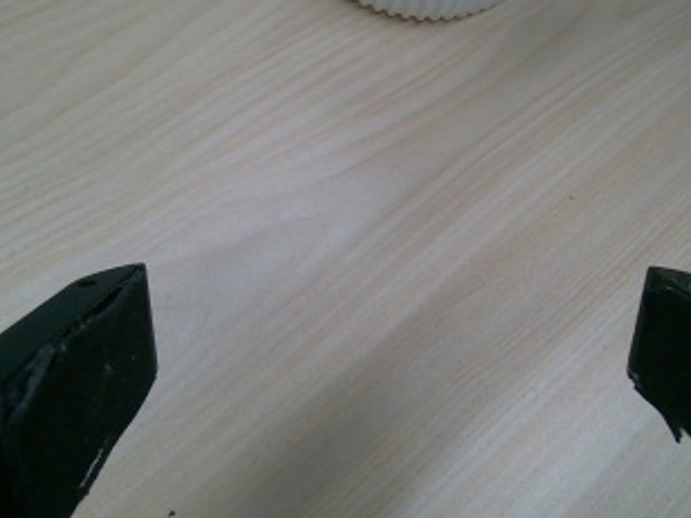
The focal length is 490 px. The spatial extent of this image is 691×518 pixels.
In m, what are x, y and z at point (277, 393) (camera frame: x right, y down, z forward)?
(-0.023, 0.046, 0.166)

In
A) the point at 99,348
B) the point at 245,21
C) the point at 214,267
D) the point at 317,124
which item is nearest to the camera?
the point at 99,348

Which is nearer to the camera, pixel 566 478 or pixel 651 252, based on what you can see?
pixel 566 478

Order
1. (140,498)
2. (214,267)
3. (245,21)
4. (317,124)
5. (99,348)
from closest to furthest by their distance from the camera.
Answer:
(99,348) < (140,498) < (214,267) < (317,124) < (245,21)

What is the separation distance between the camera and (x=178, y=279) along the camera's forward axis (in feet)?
0.589

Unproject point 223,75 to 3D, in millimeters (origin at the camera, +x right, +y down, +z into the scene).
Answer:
(-55, -83, 220)

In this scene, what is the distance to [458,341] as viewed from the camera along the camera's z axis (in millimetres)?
179

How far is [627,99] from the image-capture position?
0.235 m

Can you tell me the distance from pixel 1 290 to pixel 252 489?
113 mm

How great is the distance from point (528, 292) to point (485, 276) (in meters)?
0.018

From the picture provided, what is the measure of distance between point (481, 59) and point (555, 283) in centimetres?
11.8

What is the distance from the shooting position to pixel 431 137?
215 mm

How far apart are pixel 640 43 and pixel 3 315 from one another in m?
0.315

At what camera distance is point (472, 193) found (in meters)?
0.205

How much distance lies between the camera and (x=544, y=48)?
0.801 feet

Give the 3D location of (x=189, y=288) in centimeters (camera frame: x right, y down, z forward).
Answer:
(-5.7, 1.1, 17.9)

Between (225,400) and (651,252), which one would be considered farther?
(651,252)

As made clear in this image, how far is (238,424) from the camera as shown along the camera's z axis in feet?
0.529

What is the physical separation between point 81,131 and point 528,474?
215mm

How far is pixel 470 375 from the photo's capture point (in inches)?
6.85

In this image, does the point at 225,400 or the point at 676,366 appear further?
the point at 225,400

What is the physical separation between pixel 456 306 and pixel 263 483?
3.60 inches

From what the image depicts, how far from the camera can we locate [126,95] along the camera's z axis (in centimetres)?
21.1
